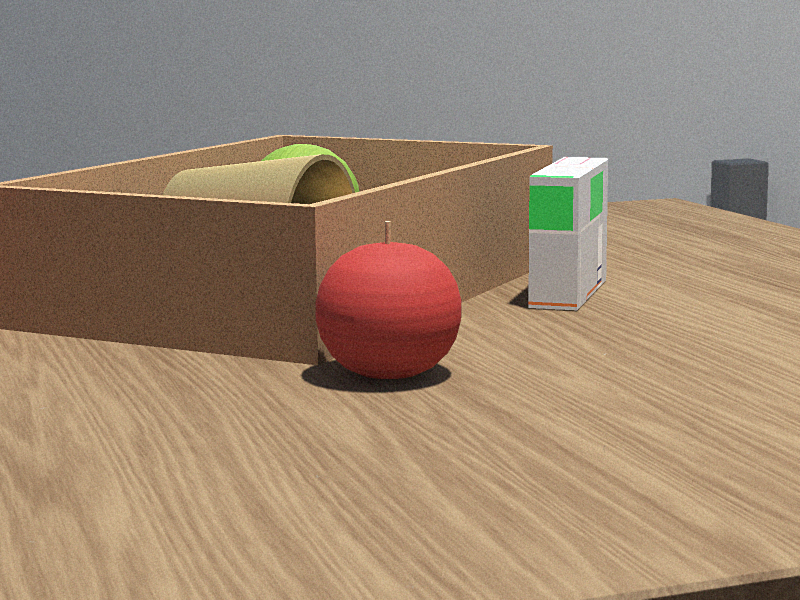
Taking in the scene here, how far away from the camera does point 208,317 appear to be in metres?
0.75

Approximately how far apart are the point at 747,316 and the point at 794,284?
0.10 metres

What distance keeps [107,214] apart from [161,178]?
169mm

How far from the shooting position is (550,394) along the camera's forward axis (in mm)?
674

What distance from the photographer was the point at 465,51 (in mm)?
4173

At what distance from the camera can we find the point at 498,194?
2.972 feet

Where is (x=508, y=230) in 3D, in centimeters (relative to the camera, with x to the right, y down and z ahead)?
(6.4, -4.1, 92.4)

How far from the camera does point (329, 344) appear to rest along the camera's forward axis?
690 millimetres

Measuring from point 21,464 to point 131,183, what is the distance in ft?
1.15

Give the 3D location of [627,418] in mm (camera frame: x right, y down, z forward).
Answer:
(93, 48, 636)

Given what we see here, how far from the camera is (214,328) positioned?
753 mm

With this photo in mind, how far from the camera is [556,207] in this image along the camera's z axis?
32.90 inches

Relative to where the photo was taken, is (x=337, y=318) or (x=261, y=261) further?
(x=261, y=261)

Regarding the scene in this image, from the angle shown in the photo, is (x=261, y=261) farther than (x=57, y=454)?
Yes

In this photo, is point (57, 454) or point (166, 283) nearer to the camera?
point (57, 454)

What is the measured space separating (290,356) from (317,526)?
230 mm

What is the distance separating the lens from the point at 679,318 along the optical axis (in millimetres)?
824

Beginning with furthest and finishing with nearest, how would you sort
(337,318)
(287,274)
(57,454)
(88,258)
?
1. (88,258)
2. (287,274)
3. (337,318)
4. (57,454)

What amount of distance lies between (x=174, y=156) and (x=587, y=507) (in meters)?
0.49

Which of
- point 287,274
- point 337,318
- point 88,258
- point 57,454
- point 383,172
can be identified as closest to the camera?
point 57,454

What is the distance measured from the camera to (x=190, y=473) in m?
0.57

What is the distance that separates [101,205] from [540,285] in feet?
0.79

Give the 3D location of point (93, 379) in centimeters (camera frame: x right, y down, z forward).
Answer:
(-14.0, 3.6, 70.8)
